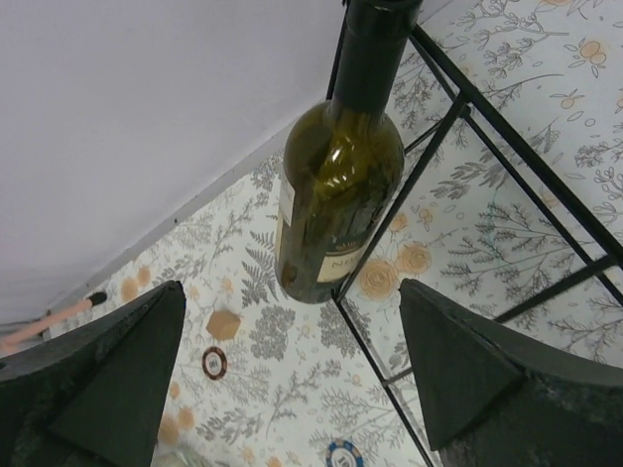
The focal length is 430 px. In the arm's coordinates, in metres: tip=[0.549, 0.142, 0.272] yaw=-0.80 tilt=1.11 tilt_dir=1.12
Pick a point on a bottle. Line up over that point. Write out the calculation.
Bottle: at (335, 193)
Spot straight below the gripper: (470, 289)
Gap right in the picture: about -0.033 m
Gap up in the picture: about 0.056 m
Picture right, in the arm's axes = (cos(yaw), sin(yaw)) = (cos(-0.80), sin(-0.80)) = (0.697, -0.717)
Picture up, in the arm's axes = (-sin(yaw), cos(yaw)) = (0.717, 0.697)
Move = gap right * picture right + gap up * picture up = -0.033 * (0.697, -0.717) + 0.056 * (0.717, 0.697) = (0.017, 0.063) m
Goal = tip + move = (0.549, 0.142) + (0.017, 0.063) = (0.566, 0.205) m
Distance to move = sqrt(0.017^2 + 0.063^2) = 0.065 m
Already lined up (within 0.02 m)? 0.065 >= 0.02, so no
